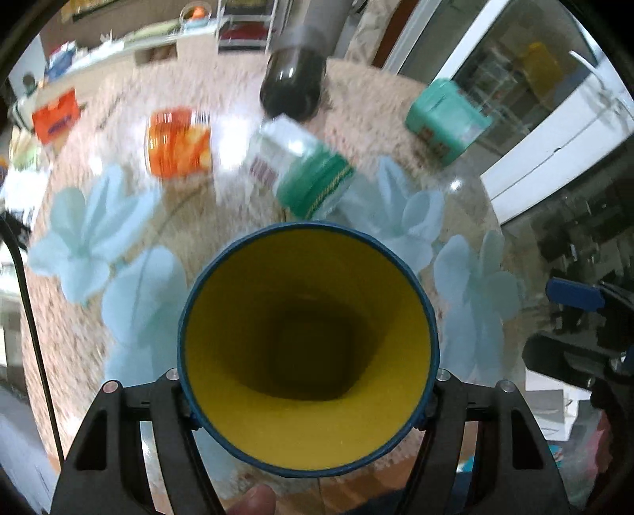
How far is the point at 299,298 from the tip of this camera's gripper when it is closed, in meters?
0.024

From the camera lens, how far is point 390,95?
0.325 m

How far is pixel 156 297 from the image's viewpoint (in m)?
0.167

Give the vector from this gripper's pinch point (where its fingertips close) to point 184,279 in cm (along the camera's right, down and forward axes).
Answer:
(-10.2, -2.1, 4.6)

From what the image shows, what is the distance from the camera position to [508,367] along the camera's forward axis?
0.224 m

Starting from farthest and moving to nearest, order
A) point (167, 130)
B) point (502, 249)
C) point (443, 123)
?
point (502, 249)
point (443, 123)
point (167, 130)

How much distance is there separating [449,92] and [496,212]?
519mm

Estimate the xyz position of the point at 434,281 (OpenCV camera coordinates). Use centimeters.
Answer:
(12.6, 1.9, 22.9)

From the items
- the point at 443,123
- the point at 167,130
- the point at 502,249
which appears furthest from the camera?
the point at 502,249

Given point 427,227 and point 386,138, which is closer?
point 427,227

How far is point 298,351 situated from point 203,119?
0.628 feet

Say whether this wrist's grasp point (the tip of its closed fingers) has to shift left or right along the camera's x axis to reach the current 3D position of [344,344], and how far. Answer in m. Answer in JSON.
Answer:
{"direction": "right", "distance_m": 0.019}

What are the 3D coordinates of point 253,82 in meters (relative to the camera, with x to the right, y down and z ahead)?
(-0.082, -0.253, 0.265)

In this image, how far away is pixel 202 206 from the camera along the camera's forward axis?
0.649 ft

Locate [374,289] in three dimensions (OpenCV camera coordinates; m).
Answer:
(0.024, 0.010, 0.091)

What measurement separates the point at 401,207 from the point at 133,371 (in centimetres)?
30.3

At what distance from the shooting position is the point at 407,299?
0.075m

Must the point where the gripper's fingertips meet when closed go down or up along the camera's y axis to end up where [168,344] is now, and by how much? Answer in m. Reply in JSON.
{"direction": "down", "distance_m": 0.029}

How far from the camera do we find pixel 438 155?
11.49 inches

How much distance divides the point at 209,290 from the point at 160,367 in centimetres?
13.8

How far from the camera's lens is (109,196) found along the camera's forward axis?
0.581 ft

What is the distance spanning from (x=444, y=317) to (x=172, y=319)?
252 mm

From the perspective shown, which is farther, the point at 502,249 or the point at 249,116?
the point at 502,249

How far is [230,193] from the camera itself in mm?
207

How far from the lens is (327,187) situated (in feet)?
0.529

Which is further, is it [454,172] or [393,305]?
[454,172]

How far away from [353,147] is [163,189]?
0.212 metres
